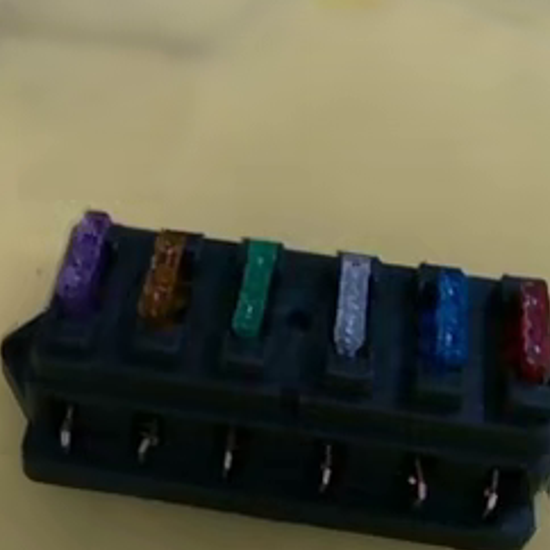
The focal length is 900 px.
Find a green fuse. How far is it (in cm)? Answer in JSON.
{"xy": [262, 253], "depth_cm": 15.8}
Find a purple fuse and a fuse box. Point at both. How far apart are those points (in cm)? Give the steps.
Purple fuse: pixel (80, 271), depth ≈ 15.8 cm
Fuse box: pixel (357, 394), depth ≈ 14.8 cm
Offset across the image ≈ 5.1 cm
Depth offset = 15.8 - 14.8 = 1.0 cm
Distance = √(offset across the image² + depth offset²) = √(5.1² + 1.0²) = 5.2 cm
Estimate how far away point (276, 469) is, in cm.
16.0
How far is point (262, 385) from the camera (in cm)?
15.0
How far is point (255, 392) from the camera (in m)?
0.149
